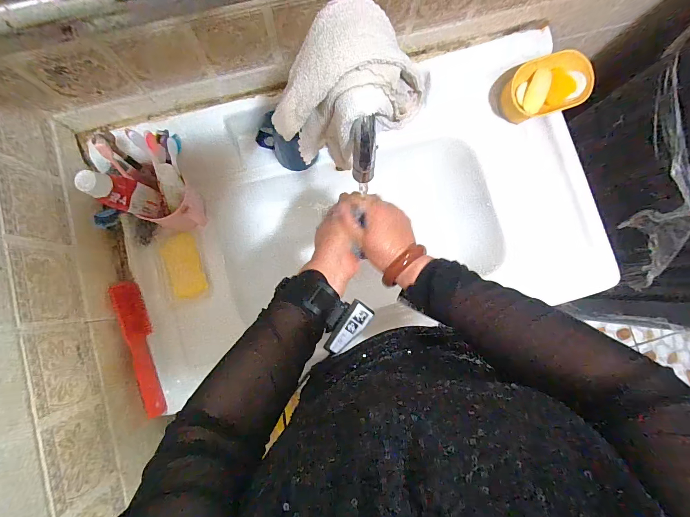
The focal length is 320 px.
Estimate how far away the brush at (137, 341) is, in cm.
48.4
